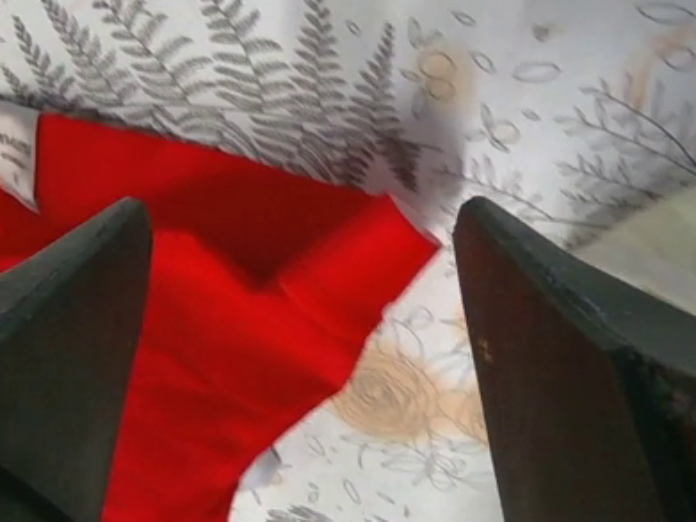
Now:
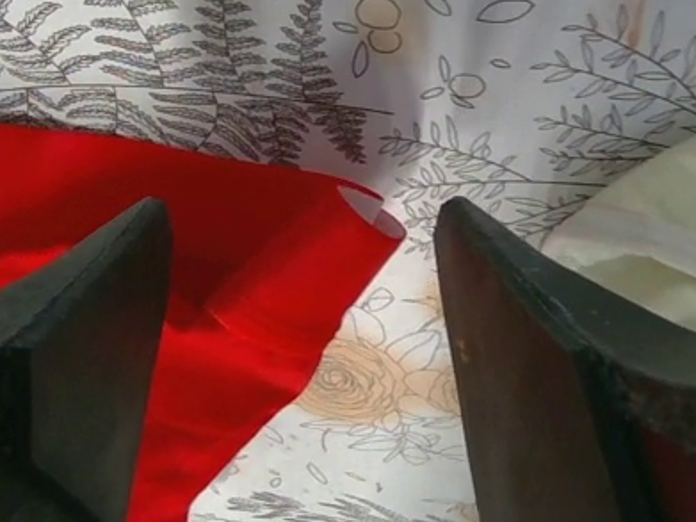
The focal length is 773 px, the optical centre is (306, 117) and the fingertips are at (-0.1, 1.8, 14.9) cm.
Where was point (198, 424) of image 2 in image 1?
[252, 400]
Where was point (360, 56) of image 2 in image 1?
[420, 100]
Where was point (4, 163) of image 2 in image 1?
[126, 164]
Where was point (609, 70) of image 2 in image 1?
[618, 128]
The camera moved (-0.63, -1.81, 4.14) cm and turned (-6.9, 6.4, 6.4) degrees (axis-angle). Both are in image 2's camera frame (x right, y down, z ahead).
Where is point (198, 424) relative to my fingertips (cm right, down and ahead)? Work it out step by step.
In image 1: (252, 400)
Lens distortion: small
Without the rotation = (252, 400) rotated by (6.9, -6.4, -6.4) degrees = (194, 310)
Shift in y = 310 − 424 = -114 px
Pixels from centre = 310 − 117 = 193 px
Depth = (focal length × move down − pixels from centre × move ahead) / shift = (773 × (-1.81) − 193 × 4.14) / (-114) = (-1399.13 − 799.02) / (-114) = -2198.15 / (-114) = 19.3 cm
Right of the camera = (x − centre x) × depth / focal length = (198 − 306) × 19.3 / 773 = -2.7 cm
Down from the camera = (y − centre y) × depth / focal length = (424 − 117) × 19.3 / 773 = 7.7 cm
Offset = (right, down, depth) − fingertips = (-2.7, 7.7, 19.3) − (-0.1, 1.8, 14.9) = (-2.6, 5.9, 4.4) cm
Between the fingers? no
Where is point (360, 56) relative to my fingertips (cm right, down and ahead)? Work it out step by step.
In image 1: (420, 100)
Lens distortion: small
Without the rotation = (420, 100) rotated by (6.9, -6.4, -6.4) degrees = (326, -1)
Shift in y = -1 − 56 = -57 px
Pixels from centre = -1 − 117 = -118 px
Depth = (focal length × move down − pixels from centre × move ahead) / shift = (773 × (-1.81) − (-118) × 4.14) / (-57) = (-1399.13 − (-488.52)) / (-57) = -910.61 / (-57) = 16.0 cm
Right of the camera = (x − centre x) × depth / focal length = (360 − 306) × 16.0 / 773 = 1.1 cm
Down from the camera = (y − centre y) × depth / focal length = (56 − 117) × 16.0 / 773 = -1.3 cm
Offset = (right, down, depth) − fingertips = (1.1, -1.3, 16.0) − (-0.1, 1.8, 14.9) = (1.2, -3.1, 1.1) cm
Between the fingers? no
